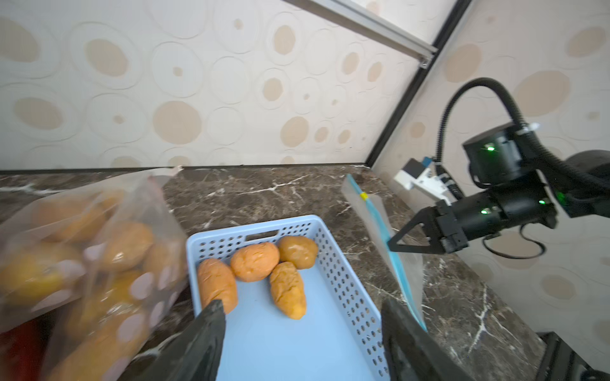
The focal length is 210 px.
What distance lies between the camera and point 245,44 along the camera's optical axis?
0.479m

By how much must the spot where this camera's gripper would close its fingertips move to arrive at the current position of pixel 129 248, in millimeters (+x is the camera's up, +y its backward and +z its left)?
(-5, -118, 173)

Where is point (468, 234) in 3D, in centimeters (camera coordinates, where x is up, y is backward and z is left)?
(-5.9, -30.1, -23.4)

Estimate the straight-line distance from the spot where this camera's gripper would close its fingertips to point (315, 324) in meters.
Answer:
0.328

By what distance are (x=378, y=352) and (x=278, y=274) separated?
0.641ft

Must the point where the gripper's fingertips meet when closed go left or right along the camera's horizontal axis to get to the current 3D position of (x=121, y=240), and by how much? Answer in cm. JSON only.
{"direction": "left", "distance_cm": 17.4}

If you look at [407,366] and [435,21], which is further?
[435,21]

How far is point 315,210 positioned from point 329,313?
0.854 feet

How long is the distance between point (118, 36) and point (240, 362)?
0.544 m

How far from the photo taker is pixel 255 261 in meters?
0.363

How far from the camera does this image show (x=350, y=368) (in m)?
0.344

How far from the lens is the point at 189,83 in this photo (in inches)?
18.77

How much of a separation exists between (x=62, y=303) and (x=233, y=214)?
0.975 feet

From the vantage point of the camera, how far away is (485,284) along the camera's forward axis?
61.2 cm

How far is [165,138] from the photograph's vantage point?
1.713 ft

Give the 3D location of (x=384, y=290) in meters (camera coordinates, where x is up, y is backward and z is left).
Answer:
(-0.212, -0.482, -0.185)

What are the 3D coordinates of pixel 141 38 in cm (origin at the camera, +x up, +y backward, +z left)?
(26.1, -39.3, 29.7)

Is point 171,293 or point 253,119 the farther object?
point 253,119

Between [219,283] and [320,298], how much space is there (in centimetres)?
19.6

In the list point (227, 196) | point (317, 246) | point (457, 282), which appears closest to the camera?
point (317, 246)

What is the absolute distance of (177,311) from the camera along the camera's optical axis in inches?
12.75

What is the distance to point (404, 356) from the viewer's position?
0.077 metres

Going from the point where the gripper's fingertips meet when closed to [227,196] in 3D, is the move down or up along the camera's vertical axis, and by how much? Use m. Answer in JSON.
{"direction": "up", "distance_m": 0.035}

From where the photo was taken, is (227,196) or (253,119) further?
(253,119)

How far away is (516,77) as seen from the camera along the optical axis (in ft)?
1.936

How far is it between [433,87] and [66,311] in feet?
3.312

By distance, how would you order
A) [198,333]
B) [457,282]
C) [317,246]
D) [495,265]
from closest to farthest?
[198,333]
[317,246]
[457,282]
[495,265]
